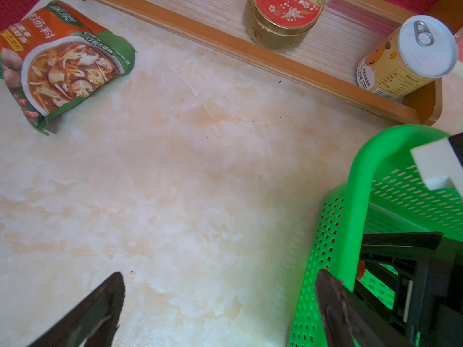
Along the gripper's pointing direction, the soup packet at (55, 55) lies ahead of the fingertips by 18.5 cm.
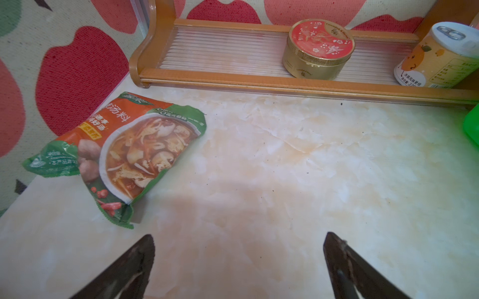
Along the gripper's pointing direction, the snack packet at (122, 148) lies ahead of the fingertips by 8.3 cm.
